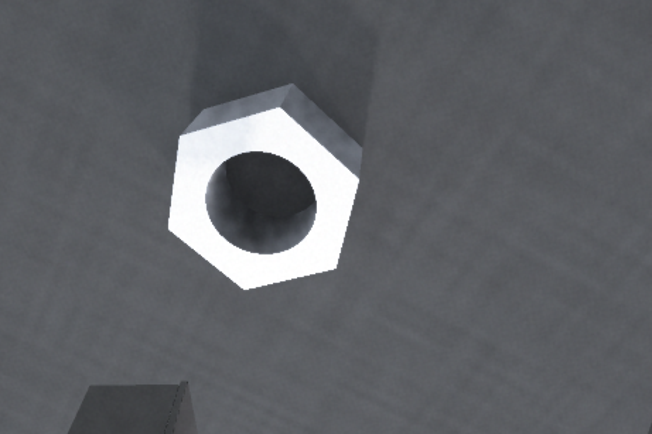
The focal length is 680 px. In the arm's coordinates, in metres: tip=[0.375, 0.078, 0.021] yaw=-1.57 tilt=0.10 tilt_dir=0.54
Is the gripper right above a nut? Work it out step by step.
Nut: at (245, 229)
Spot straight below the gripper: (413, 275)
Gap right in the picture ≈ -0.033 m
Gap up in the picture ≈ 0.015 m
Picture right, in the arm's axes = (cos(yaw), sin(yaw)) = (cos(-1.57), sin(-1.57)) = (0.001, -1.000)
Picture up, in the arm's axes = (-sin(yaw), cos(yaw)) = (1.000, 0.001)
Move = gap right * picture right + gap up * picture up = -0.033 * (0.001, -1.000) + 0.015 * (1.000, 0.001) = (0.015, 0.033) m
Goal = tip + move = (0.375, 0.078) + (0.015, 0.033) = (0.390, 0.111) m
Distance to move = sqrt(0.015^2 + 0.033^2) = 0.036 m
Lined up (within 0.02 m)? 0.036 >= 0.02, so no
